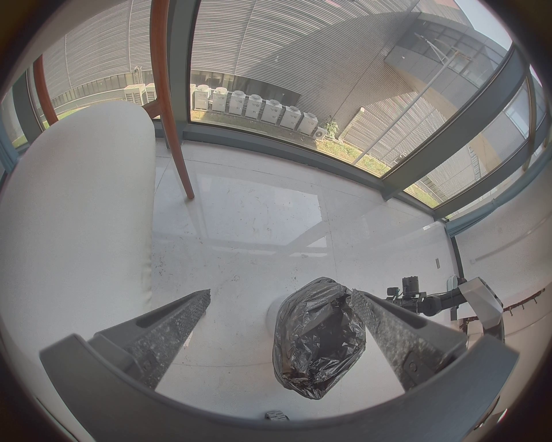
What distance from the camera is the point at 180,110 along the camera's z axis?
48.8 centimetres

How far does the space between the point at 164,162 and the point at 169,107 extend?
477mm

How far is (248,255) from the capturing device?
553 mm

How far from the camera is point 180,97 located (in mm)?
442

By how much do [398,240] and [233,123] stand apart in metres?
1.38

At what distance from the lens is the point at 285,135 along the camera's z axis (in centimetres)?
74.5

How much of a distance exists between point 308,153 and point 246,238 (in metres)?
0.64

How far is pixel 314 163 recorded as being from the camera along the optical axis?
0.87m

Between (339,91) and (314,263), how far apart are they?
2.586 ft

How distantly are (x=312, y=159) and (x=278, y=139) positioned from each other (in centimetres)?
23.6

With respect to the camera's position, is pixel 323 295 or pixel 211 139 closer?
pixel 323 295

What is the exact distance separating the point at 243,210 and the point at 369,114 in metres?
0.80

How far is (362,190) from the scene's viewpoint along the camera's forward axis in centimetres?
103.0

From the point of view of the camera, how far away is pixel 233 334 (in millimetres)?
420

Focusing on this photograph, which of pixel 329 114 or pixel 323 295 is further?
pixel 329 114

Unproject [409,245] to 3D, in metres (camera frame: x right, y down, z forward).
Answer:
(1.153, 0.204, 1.006)

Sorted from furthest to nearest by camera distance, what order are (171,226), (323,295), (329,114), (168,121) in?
(329,114) → (171,226) → (323,295) → (168,121)

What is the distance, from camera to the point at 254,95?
1.782ft

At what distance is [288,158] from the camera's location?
32.89 inches

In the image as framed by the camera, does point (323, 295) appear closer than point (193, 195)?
Yes

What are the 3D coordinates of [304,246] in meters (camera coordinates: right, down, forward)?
(0.132, 0.109, 0.656)

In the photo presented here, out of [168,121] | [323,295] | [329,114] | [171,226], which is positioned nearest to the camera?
[168,121]

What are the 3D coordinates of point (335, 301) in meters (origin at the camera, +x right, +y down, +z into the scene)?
(0.148, 0.194, 0.325)
